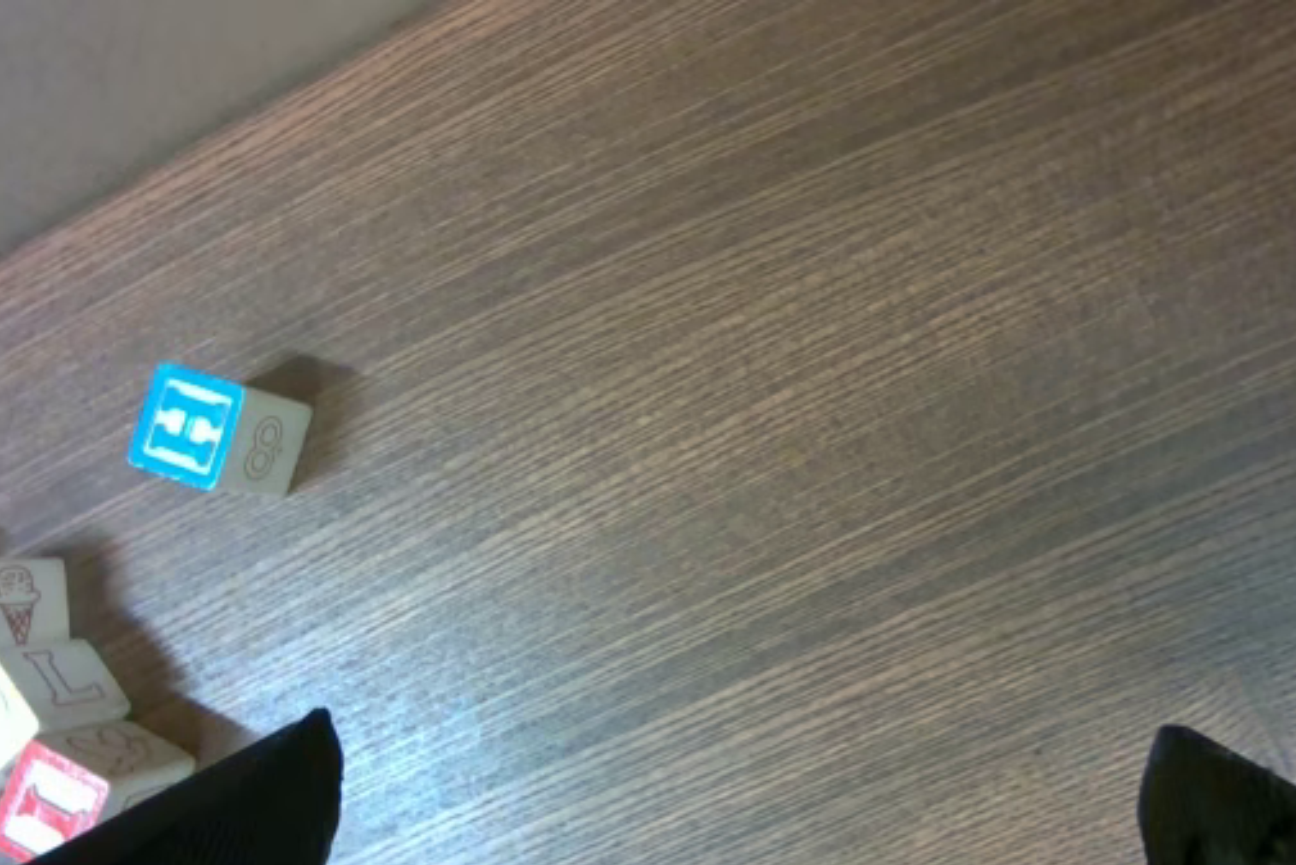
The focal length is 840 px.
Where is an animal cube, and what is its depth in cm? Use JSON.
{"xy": [221, 432], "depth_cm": 22.9}
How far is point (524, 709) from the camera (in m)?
0.238
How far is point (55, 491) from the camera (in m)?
0.269
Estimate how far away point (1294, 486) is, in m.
0.215
